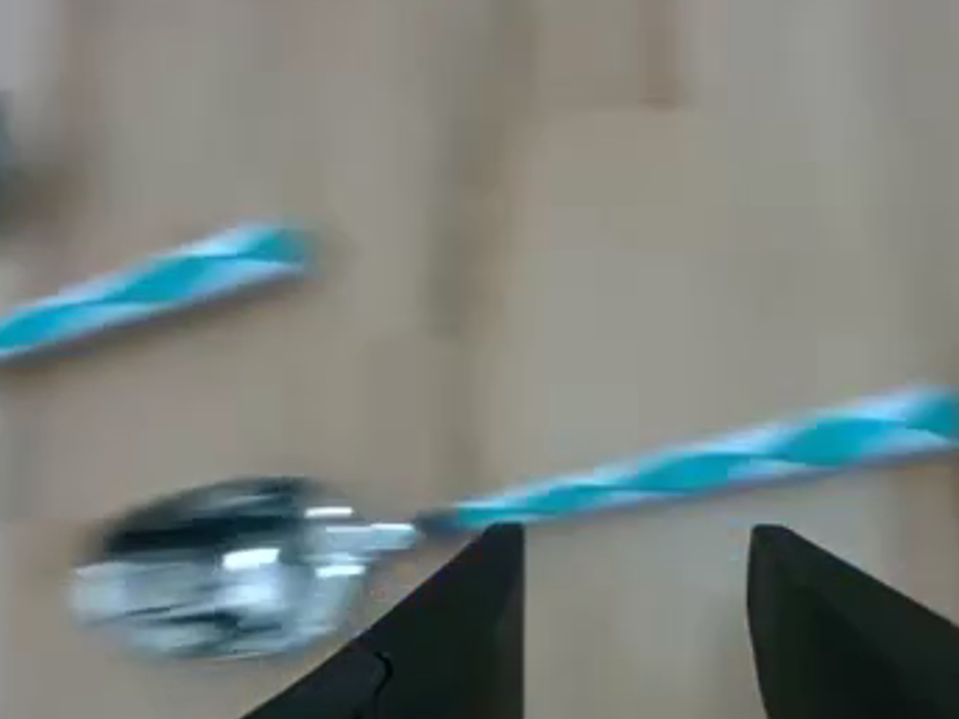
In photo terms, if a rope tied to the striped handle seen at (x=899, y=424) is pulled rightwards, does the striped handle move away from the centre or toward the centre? away from the centre
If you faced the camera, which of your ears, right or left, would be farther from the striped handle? right
